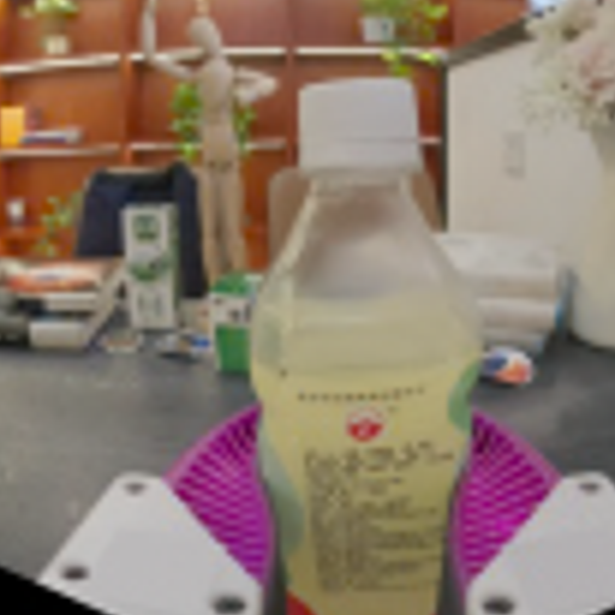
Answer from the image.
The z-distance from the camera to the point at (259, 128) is 239.7cm.
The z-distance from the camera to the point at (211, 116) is 49.4cm.
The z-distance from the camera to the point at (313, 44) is 229.9cm.
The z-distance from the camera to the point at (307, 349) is 11.5cm.
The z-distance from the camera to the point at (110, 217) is 112.4cm.
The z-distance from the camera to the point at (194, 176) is 106.8cm.
